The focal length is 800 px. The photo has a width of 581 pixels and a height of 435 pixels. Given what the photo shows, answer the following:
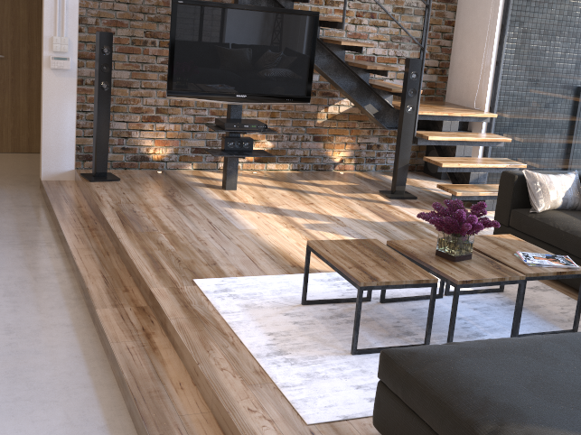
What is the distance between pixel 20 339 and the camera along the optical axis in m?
4.01

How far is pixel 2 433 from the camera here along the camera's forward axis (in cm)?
316

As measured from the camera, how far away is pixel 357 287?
141 inches

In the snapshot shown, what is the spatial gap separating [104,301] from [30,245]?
1.43 meters

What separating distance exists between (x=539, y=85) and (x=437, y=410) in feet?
16.5

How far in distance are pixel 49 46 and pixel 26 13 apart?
1.76 metres

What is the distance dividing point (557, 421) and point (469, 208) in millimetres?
4562

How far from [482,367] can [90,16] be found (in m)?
5.11

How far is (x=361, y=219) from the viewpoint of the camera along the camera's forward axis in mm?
6109

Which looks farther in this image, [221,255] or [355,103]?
[355,103]

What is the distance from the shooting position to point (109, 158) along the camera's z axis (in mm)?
7079

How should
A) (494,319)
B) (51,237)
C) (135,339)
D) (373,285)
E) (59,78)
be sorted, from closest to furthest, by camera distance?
(373,285), (135,339), (494,319), (51,237), (59,78)

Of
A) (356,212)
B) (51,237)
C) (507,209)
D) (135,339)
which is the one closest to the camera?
(135,339)

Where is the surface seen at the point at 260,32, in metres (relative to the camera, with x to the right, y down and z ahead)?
(-0.23, -1.46, 6.29)

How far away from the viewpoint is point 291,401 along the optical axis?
3163 millimetres

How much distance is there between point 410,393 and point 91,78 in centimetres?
499

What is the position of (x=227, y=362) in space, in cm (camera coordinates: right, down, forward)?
(-27, 62, 347)

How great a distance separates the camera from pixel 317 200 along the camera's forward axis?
21.7 feet

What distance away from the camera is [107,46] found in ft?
21.1

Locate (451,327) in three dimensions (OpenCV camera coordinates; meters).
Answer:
(0.75, 0.51, 3.74)

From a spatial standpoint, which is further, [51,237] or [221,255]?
[51,237]

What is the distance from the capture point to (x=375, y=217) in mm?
6227

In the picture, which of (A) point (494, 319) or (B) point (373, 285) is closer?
(B) point (373, 285)
